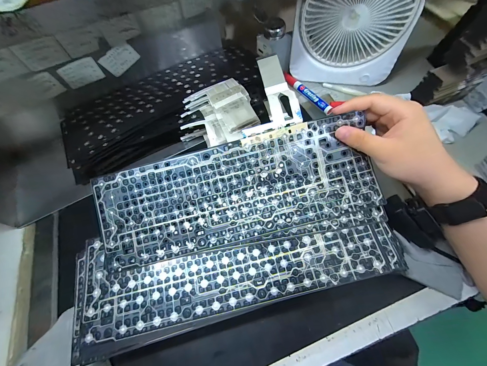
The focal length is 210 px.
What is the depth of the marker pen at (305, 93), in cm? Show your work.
Opposite edges: (283, 74), (330, 111)
True size across the line of sight ≈ 11.8 cm
Size in pixels = √((330 - 283)² + (111 - 74)²) = 60 px
Depth = focal length × true size / size in pixels = 210 × 11.8 / 60 = 41.3 cm
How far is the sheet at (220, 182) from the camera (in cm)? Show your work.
Opposite edges: (99, 218), (371, 165)
True size across the line of sight ≈ 33.9 cm
Size in pixels = √((371 - 99)² + (218 - 165)²) = 277 px
Depth = focal length × true size / size in pixels = 210 × 33.9 / 277 = 25.7 cm
